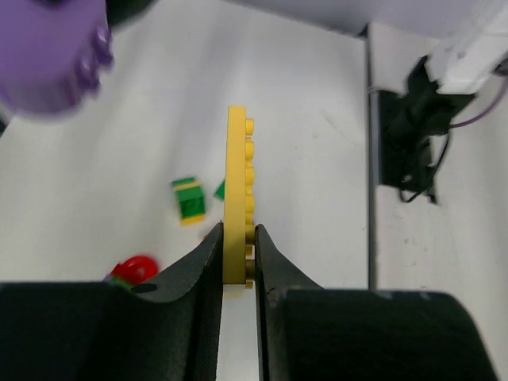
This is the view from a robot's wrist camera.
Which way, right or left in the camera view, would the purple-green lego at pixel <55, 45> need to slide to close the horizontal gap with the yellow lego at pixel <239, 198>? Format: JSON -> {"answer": "right"}
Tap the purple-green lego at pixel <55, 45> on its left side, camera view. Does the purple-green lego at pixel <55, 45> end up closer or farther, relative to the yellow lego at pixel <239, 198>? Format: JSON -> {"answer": "closer"}
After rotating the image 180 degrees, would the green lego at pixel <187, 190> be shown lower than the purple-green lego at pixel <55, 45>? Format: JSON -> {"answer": "no"}
